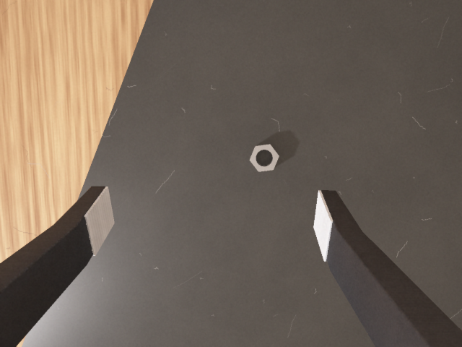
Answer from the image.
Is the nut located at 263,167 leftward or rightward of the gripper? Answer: The nut located at 263,167? right.
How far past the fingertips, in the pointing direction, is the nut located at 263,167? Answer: Approximately 8.7 cm.
